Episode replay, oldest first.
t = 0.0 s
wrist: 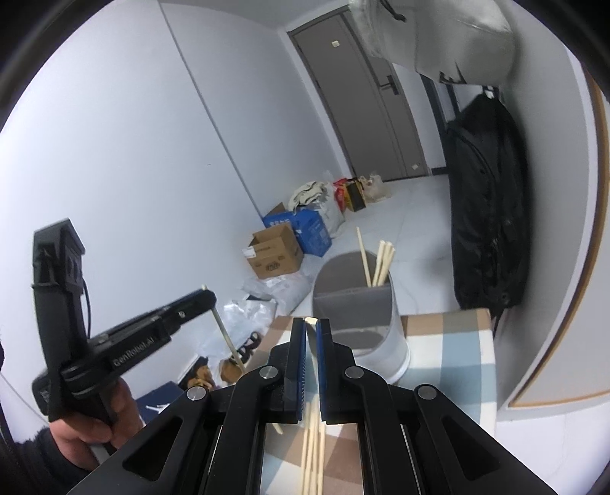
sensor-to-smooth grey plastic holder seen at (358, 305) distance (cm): 29.3
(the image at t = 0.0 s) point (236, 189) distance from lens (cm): 130.2
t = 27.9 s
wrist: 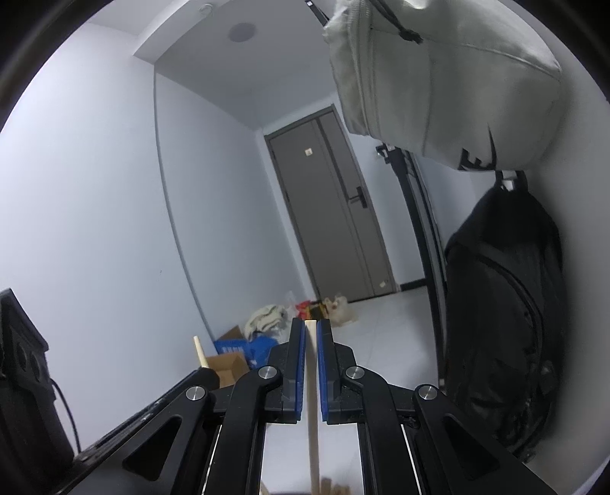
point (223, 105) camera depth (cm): 182.0
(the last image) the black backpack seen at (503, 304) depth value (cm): 17.3
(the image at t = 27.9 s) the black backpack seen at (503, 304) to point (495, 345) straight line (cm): 4.9
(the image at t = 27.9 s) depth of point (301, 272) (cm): 246.6
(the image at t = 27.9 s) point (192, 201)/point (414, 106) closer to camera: point (414, 106)
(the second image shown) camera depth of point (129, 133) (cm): 85.0
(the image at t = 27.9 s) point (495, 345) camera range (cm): 18.3
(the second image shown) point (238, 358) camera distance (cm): 99.0
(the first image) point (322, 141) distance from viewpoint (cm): 215.0
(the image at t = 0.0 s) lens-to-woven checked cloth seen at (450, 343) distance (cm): 30.5
